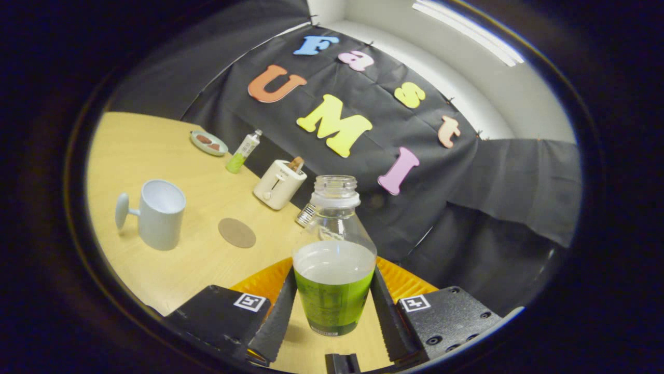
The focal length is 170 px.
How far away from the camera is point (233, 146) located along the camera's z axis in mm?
734

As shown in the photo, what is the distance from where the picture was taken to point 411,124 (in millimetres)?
802

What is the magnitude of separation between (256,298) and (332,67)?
1126 millimetres

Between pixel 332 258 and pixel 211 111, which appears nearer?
pixel 332 258

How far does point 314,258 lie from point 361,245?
34mm

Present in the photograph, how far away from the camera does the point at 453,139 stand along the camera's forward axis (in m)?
0.84

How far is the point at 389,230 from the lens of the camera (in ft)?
3.01

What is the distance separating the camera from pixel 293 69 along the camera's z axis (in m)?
0.72

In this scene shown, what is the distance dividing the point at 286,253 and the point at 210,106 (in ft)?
3.37

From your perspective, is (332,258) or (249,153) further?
(249,153)

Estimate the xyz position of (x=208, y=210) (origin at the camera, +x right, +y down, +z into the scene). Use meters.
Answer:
(-0.295, 0.052, 0.297)

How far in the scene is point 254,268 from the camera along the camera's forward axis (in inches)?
9.92

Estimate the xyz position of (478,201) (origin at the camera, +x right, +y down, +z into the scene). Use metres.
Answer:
(0.824, 0.076, 0.706)

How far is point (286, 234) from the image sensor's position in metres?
0.47

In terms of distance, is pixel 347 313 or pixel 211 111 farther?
pixel 211 111

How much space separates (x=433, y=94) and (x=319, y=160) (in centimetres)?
93.6

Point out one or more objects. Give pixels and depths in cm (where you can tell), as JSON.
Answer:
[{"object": "small green bottle", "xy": [243, 151], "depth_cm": 54.2}, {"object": "orange mat", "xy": [264, 283], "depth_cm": 9.0}, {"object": "pale blue cup", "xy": [161, 213]}, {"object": "round brown coaster", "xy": [237, 232], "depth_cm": 31.5}, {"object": "cream toaster", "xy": [279, 183], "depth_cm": 52.4}, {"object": "plate", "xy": [208, 143]}]

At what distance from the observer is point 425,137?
32.34 inches
